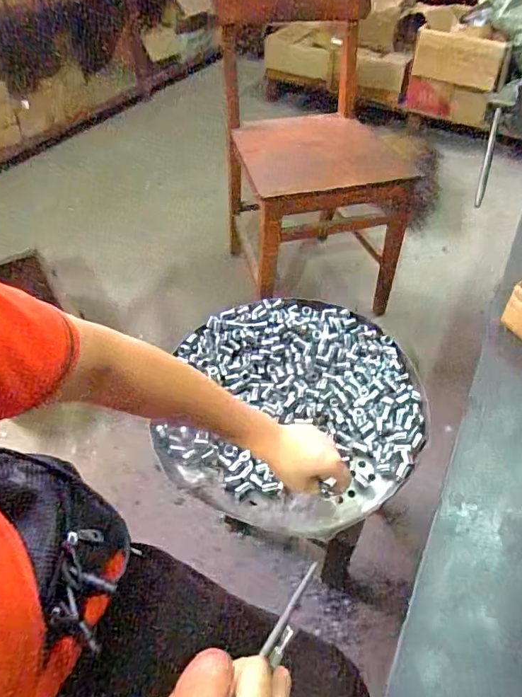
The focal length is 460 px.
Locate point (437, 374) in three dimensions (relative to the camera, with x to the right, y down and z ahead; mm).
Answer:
(462, 62, 1189)

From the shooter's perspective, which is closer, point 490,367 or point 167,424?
point 490,367

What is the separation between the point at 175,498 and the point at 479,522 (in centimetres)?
73.7

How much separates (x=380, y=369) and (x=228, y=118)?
0.813 metres

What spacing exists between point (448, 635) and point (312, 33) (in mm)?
2449

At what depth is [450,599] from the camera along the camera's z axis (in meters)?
0.345

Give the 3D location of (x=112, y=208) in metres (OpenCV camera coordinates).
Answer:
(-0.479, -0.464, 1.512)

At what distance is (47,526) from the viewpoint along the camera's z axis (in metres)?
0.435

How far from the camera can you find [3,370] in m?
0.271

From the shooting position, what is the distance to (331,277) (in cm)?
145.8

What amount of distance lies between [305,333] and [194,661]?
508 mm

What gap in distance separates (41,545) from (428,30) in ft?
7.705

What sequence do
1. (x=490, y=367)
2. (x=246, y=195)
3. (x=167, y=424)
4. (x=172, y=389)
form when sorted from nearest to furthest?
(x=172, y=389)
(x=490, y=367)
(x=167, y=424)
(x=246, y=195)

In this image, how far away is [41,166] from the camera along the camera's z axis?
1.454 m

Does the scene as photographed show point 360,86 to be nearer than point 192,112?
No

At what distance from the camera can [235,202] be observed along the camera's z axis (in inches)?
53.10

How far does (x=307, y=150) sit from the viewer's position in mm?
1171

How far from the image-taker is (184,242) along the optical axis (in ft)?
4.962

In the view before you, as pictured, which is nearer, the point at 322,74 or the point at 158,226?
the point at 158,226

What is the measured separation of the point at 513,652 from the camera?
316mm

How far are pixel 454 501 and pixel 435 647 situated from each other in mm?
113

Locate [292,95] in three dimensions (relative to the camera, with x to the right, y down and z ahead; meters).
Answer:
(0.176, -1.383, 2.422)

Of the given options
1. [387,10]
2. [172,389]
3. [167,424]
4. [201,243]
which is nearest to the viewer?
[172,389]
